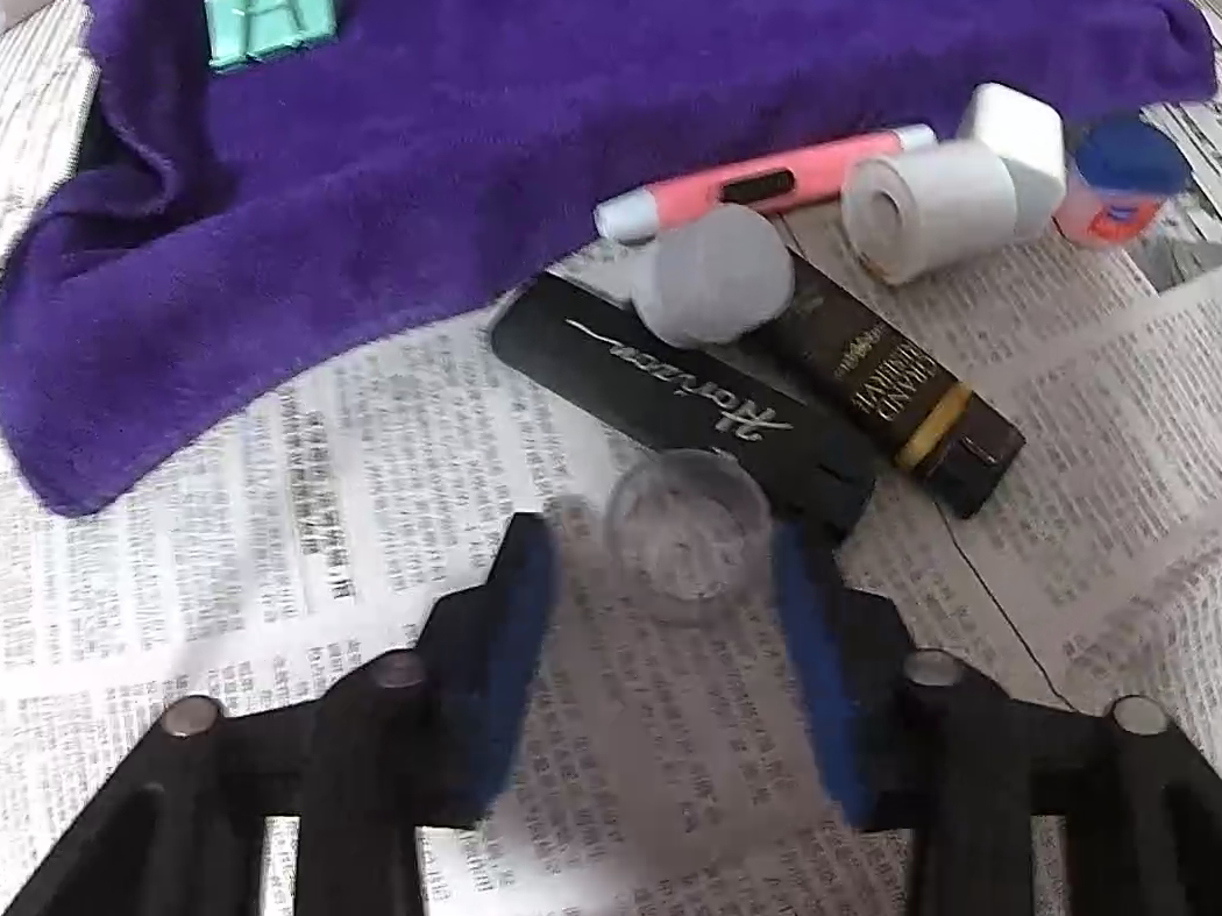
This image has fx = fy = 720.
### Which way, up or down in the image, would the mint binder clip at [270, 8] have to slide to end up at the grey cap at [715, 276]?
down

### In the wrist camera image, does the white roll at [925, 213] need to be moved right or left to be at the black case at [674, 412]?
left

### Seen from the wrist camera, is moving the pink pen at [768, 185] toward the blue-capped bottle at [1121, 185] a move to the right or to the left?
right

